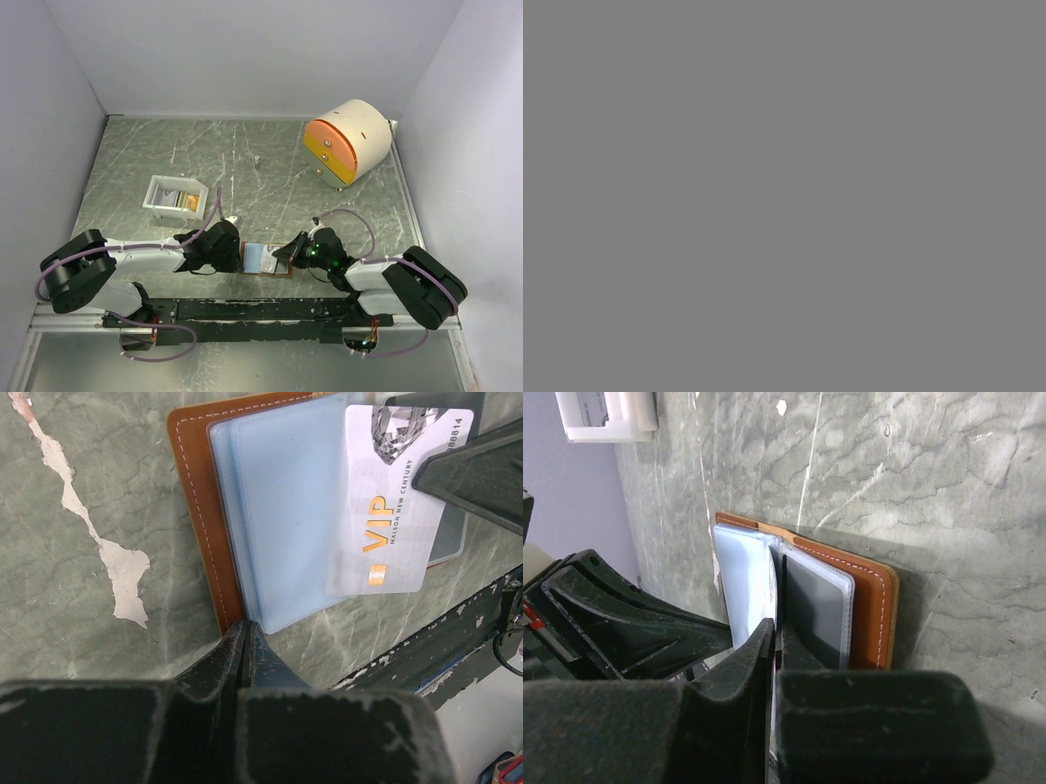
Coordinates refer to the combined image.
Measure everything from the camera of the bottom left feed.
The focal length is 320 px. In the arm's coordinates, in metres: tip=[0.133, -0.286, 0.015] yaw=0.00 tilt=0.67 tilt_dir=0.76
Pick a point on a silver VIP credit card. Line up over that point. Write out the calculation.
Silver VIP credit card: pixel (392, 514)
Where the gripper would land: (253, 620)
Gap right in the image ≈ 0.063 m
Gap up in the image ≈ 0.048 m
Image right, in the arm's axes = (cos(yaw), sin(yaw)) = (cos(0.00), sin(0.00)) = (1.000, 0.000)
Image up, in the arm's axes = (-sin(yaw), cos(yaw)) = (0.000, 1.000)
Move = gap right · image right + gap up · image up = 0.063 · (1.000, 0.000) + 0.048 · (0.000, 1.000) = (0.063, 0.048) m
Target = tip + move = (0.133, -0.286) + (0.063, 0.048) = (0.196, -0.238) m
Distance to move = √(0.063² + 0.048²) = 0.079 m
Lined up before the move (within 0.02 m)? 0.079 ≥ 0.02, so no
